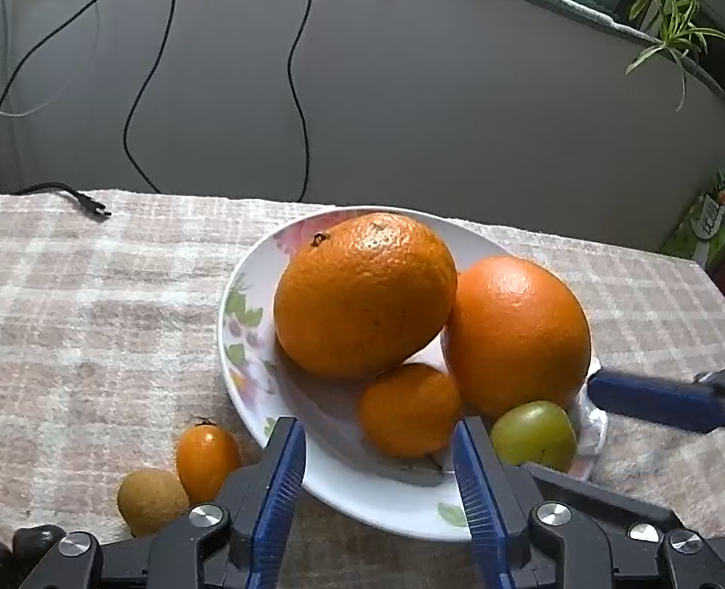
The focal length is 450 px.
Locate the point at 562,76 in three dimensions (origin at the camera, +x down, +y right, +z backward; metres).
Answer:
(-0.298, 0.267, -0.518)

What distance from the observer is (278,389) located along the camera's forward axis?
16.6cm

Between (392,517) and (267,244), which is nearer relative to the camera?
(392,517)

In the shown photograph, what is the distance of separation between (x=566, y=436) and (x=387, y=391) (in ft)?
0.224

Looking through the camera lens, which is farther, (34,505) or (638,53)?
(638,53)

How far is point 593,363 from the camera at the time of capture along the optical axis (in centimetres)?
20.1

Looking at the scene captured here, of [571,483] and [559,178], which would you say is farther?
[559,178]

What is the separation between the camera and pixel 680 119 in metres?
0.582

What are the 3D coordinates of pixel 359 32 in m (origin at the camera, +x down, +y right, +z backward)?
(-0.295, -0.006, -0.449)

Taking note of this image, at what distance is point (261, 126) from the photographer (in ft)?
1.669

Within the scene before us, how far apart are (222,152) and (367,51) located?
21.2cm

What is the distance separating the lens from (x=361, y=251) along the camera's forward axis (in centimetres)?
15.6

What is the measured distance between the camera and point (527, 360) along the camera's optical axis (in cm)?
15.8

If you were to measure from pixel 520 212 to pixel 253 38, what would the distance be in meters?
0.475

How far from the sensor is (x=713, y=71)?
1.239 meters

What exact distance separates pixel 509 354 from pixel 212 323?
136 mm

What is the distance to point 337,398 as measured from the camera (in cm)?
18.4

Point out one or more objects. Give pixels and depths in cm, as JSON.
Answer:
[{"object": "counter", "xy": [20, 339], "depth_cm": 17.0}]
